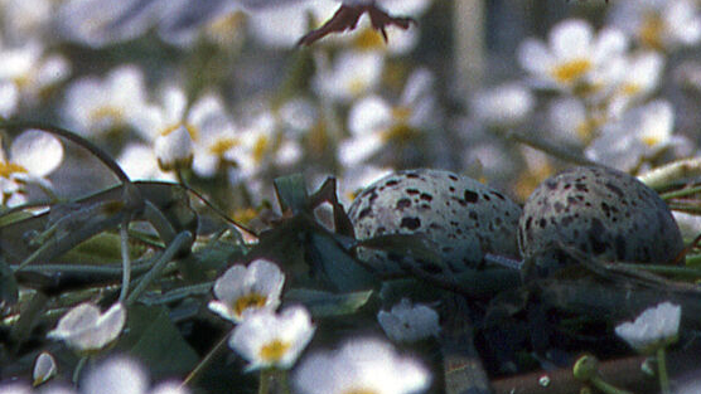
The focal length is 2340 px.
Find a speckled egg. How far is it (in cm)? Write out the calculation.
Location: (435, 218)
Opposite edges: (347, 212), (517, 224)
Size in the image = √((517 − 347)² + (224 − 212)²) = 170 px
Physical size ≈ 3.4 cm
Distance from the camera = focal length × physical size / size in the image = 2340 × 3.4 / 170 = 46.8 cm
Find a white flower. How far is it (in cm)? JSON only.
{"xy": [356, 385], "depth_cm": 40.1}
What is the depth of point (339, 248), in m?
0.453
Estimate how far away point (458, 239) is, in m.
0.459
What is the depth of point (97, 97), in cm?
59.3
